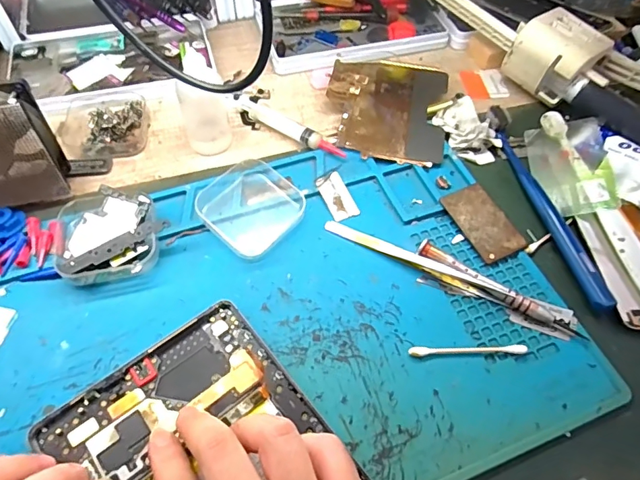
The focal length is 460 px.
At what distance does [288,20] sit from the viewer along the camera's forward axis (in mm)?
480

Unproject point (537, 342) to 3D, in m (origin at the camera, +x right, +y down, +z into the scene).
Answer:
(0.136, 0.064, 0.288)

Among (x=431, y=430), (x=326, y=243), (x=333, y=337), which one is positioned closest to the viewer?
(x=431, y=430)

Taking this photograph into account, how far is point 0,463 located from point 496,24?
471 millimetres

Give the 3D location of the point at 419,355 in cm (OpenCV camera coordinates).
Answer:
(6.0, 7.0, 27.9)

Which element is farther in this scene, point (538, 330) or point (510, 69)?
point (510, 69)

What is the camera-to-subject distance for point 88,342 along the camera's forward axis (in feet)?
0.93

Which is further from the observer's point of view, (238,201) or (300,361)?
(238,201)

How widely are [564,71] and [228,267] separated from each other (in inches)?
12.20

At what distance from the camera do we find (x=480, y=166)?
37.3cm

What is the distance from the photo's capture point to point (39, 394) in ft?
0.86

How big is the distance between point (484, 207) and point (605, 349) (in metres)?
0.12

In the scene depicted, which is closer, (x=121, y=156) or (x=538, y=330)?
(x=538, y=330)

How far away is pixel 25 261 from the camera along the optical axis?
30.5cm

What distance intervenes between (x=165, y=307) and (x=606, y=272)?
29.8 centimetres

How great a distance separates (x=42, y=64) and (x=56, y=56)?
16 mm

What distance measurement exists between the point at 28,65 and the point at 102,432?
357mm

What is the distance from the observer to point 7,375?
0.27 metres

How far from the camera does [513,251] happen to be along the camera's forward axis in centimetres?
32.2

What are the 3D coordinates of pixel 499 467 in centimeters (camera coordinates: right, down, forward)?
(9.7, 12.2, 24.8)

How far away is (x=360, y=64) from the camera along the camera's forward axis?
416mm

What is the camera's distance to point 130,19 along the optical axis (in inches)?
17.57

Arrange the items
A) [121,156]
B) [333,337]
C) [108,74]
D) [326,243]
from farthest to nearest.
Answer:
1. [108,74]
2. [121,156]
3. [326,243]
4. [333,337]
